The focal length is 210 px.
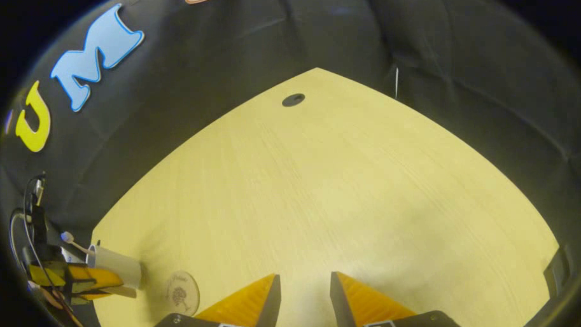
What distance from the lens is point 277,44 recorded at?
490mm

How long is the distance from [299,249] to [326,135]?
0.710 feet

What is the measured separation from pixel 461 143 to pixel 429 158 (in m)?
0.074

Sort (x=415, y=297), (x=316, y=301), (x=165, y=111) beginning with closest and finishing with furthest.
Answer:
(x=415, y=297) < (x=316, y=301) < (x=165, y=111)

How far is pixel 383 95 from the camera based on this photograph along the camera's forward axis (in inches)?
14.53

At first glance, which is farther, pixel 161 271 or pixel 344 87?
pixel 344 87

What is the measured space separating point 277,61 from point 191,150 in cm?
37.4

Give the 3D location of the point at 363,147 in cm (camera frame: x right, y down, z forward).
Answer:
(11.0, -2.9, 29.7)

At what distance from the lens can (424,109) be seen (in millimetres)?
468

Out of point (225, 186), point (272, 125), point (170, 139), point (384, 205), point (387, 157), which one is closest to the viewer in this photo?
point (384, 205)

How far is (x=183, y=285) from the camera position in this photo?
25.1 centimetres

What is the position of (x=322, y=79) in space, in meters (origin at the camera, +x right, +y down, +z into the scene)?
(0.082, -0.259, 0.500)

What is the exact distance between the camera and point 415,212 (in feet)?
0.661

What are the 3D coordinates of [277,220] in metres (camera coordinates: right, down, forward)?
(-0.018, 0.088, 0.269)

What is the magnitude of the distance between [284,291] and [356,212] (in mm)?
142

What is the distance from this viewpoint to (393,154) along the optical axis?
0.879 feet

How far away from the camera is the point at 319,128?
0.363m

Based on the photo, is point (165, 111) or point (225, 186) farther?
point (165, 111)

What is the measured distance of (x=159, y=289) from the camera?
0.262m

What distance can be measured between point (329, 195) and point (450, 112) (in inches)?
15.46

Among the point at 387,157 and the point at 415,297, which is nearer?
the point at 415,297

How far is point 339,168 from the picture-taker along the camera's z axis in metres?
0.288

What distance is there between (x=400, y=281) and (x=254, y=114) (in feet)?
1.599
